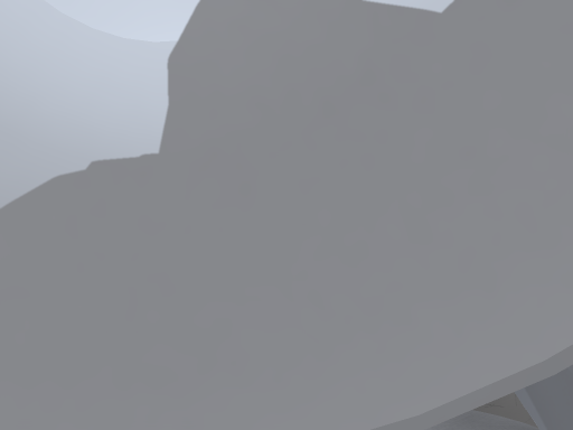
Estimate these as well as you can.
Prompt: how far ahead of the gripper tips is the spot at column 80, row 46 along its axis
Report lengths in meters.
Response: 0.007 metres

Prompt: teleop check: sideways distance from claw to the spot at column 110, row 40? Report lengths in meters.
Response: Left by 0.040 metres

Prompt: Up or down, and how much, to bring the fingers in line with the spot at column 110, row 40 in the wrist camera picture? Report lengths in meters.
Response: Up by 0.068 metres

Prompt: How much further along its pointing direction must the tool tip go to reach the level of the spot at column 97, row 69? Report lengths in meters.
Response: 0.007 metres

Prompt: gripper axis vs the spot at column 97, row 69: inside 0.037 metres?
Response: No

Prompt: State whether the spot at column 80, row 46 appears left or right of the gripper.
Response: Left

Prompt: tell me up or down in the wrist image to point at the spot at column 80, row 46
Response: Up

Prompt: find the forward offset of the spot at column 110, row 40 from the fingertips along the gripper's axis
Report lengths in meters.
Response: 0.008 metres

